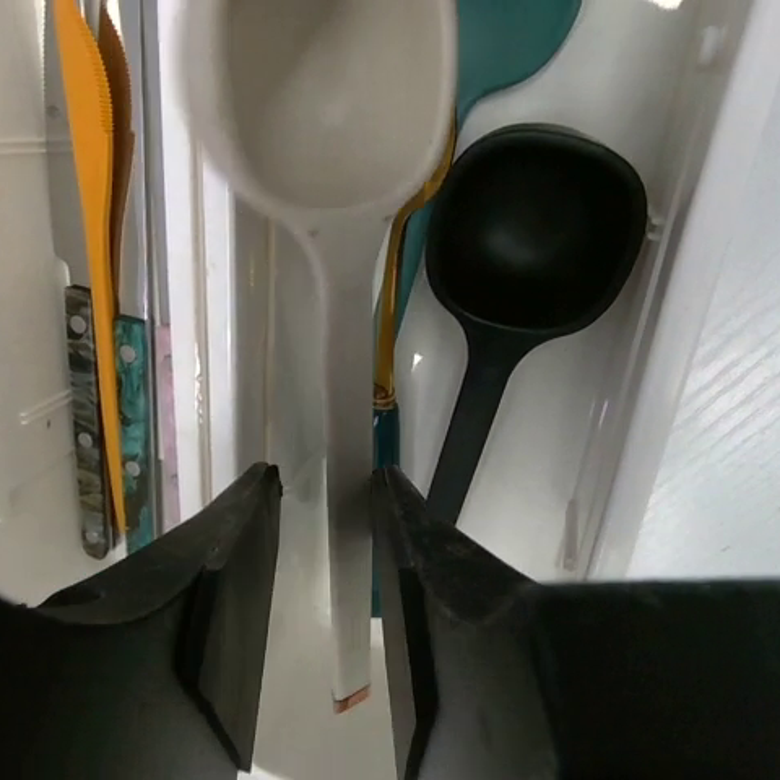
Suppose a toy car drives from the teal spoon at x=511, y=39 straight to the photo's left side. Does it have to cross the middle of the photo? Format: JSON

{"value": "yes"}

Does the black spoon at x=538, y=212 come after or before the image centre in a left-to-right scan? Format: JSON

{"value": "after"}

If you cropped rows off the top of the photo one at a time, which of the black spoon at x=538, y=212 or the teal spoon at x=511, y=39 would disappear first? Format: JSON

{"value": "the teal spoon"}

